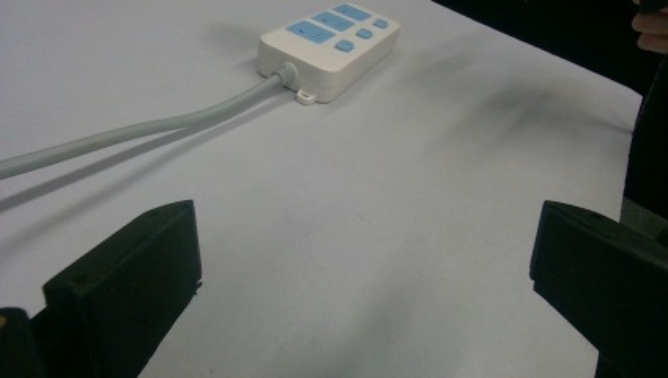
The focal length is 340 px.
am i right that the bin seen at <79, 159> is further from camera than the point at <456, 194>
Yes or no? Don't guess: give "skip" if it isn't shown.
skip
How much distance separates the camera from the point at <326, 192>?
roughly 205 millimetres
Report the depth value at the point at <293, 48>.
roughly 262 millimetres
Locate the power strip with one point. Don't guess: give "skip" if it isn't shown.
<330, 46>
